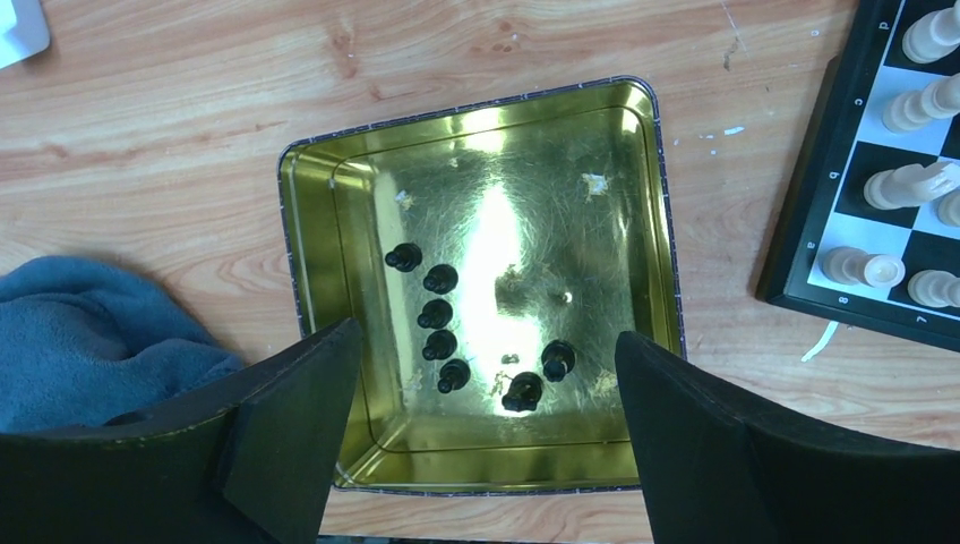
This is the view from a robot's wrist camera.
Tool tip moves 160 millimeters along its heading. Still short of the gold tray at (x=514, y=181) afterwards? No
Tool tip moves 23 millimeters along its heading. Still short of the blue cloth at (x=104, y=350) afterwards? Yes
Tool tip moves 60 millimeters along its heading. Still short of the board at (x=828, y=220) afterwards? Yes
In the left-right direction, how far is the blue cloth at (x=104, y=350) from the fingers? Left: 204 millimeters
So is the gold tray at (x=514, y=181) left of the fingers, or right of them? Right
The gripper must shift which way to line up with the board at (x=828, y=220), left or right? Right
